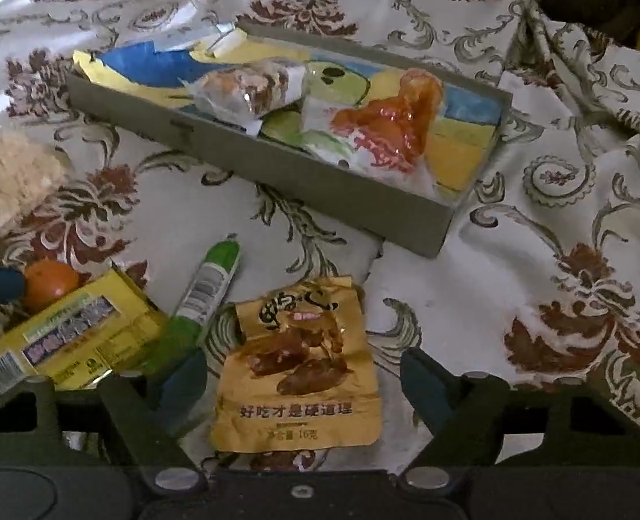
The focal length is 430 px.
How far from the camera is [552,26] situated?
53.6cm

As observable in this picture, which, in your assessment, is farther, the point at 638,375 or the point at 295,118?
the point at 295,118

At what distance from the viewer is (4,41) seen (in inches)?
13.04

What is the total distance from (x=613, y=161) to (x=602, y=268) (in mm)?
114

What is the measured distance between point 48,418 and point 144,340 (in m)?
0.128

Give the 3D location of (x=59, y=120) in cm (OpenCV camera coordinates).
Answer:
(-22.5, -12.0, 30.6)

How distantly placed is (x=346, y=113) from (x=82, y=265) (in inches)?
7.74

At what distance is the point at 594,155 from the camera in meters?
0.304

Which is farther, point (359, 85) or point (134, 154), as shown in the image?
point (359, 85)

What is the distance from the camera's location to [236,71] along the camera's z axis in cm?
28.6

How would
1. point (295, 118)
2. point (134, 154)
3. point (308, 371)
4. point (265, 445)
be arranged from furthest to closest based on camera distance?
point (295, 118), point (134, 154), point (308, 371), point (265, 445)

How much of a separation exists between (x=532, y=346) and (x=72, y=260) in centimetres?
25.6

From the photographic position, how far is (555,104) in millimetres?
383

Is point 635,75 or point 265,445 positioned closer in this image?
point 265,445

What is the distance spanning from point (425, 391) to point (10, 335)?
0.600ft

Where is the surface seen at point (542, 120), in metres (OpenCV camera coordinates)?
(0.224, -0.137, 0.370)

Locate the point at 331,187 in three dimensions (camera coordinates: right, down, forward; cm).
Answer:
(0.6, -4.2, 24.3)

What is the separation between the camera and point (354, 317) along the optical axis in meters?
0.188

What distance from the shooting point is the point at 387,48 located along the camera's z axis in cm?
49.2

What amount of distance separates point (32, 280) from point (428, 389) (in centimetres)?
19.4

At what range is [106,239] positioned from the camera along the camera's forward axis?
231 millimetres

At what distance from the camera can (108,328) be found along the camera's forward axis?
184 millimetres

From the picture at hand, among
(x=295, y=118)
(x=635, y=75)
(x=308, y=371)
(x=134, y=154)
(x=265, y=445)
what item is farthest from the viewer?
(x=635, y=75)
